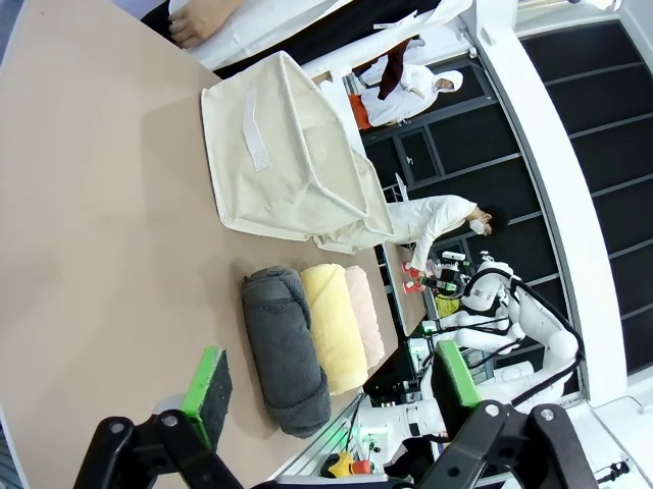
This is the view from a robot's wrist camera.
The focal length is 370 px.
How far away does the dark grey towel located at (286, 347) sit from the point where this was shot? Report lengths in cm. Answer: Around 41.3 cm
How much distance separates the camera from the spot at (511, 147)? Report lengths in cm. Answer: Around 404.1 cm
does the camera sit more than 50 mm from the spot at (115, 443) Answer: Yep
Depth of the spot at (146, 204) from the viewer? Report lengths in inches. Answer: Around 13.3 in
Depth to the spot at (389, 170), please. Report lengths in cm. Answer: Around 466.3 cm
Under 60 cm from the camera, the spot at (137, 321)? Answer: Yep
